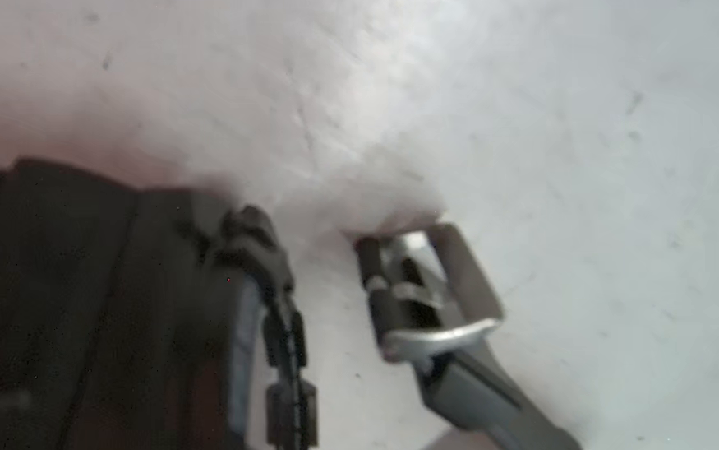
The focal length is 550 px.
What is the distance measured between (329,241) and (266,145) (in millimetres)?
20

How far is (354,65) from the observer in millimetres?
73

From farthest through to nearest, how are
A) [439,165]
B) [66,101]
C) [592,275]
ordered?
1. [592,275]
2. [439,165]
3. [66,101]

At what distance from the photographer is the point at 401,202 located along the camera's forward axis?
3.46 inches

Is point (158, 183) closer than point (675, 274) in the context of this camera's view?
Yes

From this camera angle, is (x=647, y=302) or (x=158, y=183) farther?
(x=647, y=302)

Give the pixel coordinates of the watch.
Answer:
[182, 414]

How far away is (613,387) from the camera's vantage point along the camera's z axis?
0.130 meters

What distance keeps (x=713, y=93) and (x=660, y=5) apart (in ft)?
0.057

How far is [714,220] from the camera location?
4.22 inches

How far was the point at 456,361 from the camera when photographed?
74mm

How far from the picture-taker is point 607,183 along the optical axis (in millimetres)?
96

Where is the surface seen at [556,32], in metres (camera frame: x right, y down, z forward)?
(0.023, -0.022, 0.079)

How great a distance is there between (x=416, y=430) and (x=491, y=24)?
0.080m

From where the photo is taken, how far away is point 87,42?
0.061 m

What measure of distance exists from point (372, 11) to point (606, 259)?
60 mm

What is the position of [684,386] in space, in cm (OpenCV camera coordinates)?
(6.4, 3.2, 13.5)

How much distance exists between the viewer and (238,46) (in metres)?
0.067
